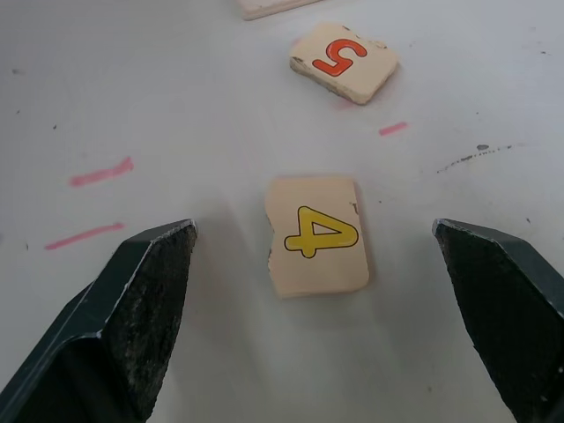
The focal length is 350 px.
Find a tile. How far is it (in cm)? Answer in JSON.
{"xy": [351, 65], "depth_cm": 12.6}
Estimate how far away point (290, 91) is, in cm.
12.7
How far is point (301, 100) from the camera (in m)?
0.12
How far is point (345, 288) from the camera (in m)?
0.10
